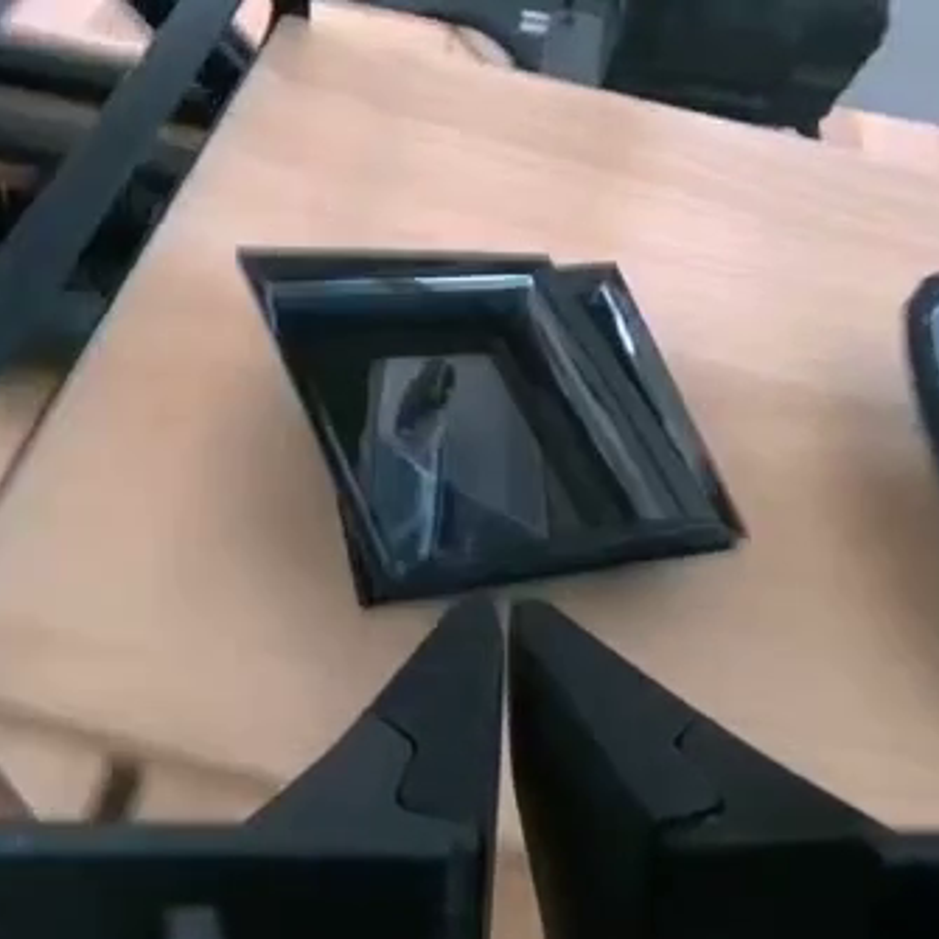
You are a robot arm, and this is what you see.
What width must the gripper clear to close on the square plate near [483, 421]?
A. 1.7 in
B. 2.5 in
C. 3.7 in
B. 2.5 in
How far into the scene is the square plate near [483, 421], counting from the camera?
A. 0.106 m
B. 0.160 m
B. 0.160 m
